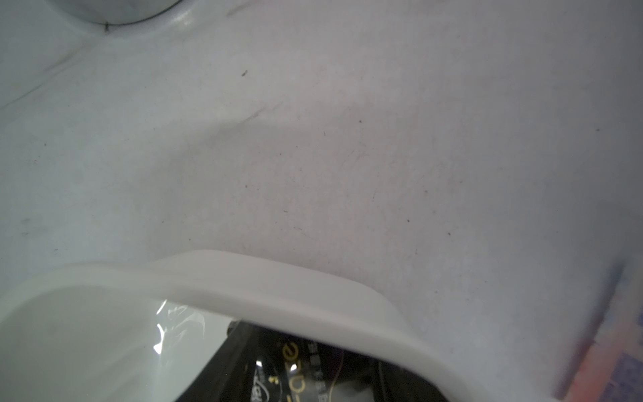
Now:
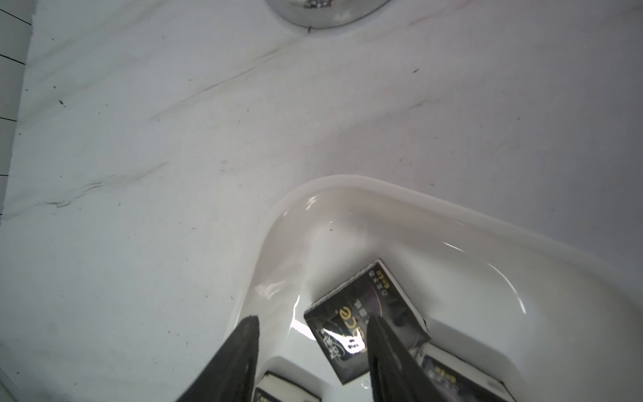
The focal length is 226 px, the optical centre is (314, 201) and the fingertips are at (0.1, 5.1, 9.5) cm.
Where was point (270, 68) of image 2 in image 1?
[64, 84]
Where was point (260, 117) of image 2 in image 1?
[63, 152]
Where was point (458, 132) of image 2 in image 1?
[303, 145]
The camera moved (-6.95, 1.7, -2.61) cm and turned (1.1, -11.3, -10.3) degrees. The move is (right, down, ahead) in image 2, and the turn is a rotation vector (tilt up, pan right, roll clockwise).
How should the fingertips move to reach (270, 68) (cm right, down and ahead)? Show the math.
Match in image 1: (64, 84)
Lens distortion: small
Corrected for the turn = (64, 84) rotated by (-1.1, 11.3, 10.3) degrees = (167, 75)
Parallax in x = 167 - 270 = -103 px
Pixels from centre = 167 - 314 = -147 px
Depth = (focal length * move right - pixels from centre * move ahead) / parallax = (226 * (-6.95) - (-147) * (-2.61)) / (-103) = (-1570.7 - 383.67) / (-103) = -1954.37 / (-103) = 19.0 cm
Right of the camera: about -3.6 cm
Down from the camera: about -10.5 cm
From the fingertips = (right, down, depth) - fingertips = (-3.6, -10.5, 19.0) - (0.1, 5.1, 9.5) = (-3.7, -15.6, 9.5) cm
Between the fingers? no
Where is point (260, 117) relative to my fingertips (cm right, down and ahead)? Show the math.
Match in image 1: (63, 152)
Lens distortion: small
Corrected for the turn = (63, 152) rotated by (-1.1, 11.3, 10.3) degrees = (156, 131)
Parallax in x = 156 - 260 = -104 px
Pixels from centre = 156 - 314 = -158 px
Depth = (focal length * move right - pixels from centre * move ahead) / parallax = (226 * (-6.95) - (-158) * (-2.61)) / (-104) = (-1570.7 - 412.38) / (-104) = -1983.08 / (-104) = 19.1 cm
Right of the camera: about -4.5 cm
Down from the camera: about -6.6 cm
From the fingertips = (right, down, depth) - fingertips = (-4.5, -6.6, 19.1) - (0.1, 5.1, 9.5) = (-4.6, -11.7, 9.6) cm
Between the fingers? no
